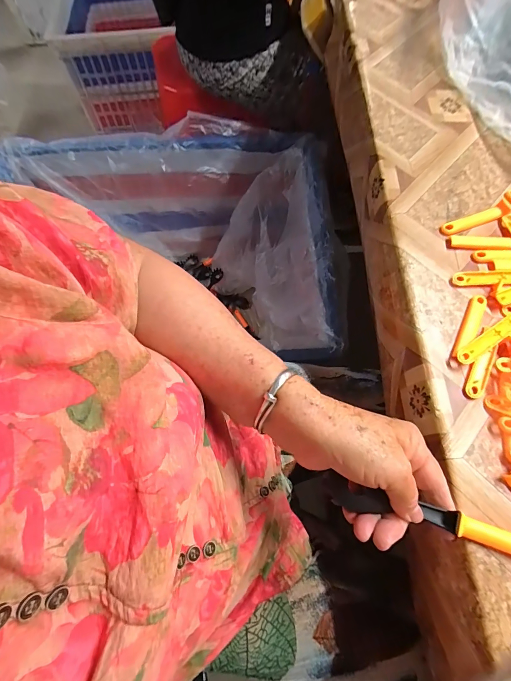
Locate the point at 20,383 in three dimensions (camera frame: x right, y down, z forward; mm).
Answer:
(-112, 22, 151)

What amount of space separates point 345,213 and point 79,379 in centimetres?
116.1

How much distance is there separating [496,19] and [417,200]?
0.970 feet

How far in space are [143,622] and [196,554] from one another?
0.07 m

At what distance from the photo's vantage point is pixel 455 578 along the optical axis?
0.24 meters

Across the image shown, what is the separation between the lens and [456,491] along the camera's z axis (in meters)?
0.25

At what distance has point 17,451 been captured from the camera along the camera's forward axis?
143 mm

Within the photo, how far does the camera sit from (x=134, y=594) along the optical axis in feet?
0.53

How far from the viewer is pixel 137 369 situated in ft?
0.61

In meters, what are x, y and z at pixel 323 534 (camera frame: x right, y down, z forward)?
(0.088, 0.256, 0.404)

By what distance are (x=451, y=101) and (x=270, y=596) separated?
63.6cm

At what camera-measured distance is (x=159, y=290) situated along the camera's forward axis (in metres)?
0.27

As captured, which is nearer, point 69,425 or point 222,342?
point 69,425

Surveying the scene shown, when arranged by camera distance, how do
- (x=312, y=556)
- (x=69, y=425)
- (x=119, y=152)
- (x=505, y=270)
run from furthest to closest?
(x=119, y=152)
(x=312, y=556)
(x=505, y=270)
(x=69, y=425)

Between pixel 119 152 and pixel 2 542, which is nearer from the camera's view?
pixel 2 542

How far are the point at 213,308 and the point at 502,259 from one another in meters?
0.30

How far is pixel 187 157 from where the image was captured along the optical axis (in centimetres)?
85.0

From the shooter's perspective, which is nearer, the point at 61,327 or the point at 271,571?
the point at 61,327

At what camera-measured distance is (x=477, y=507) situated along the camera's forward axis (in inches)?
9.59

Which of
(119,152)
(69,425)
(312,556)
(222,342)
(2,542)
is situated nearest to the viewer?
(2,542)

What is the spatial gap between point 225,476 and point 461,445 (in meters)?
0.20

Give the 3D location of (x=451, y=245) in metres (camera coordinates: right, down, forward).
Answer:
(0.206, -0.097, 0.352)

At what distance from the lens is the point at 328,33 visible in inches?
22.96
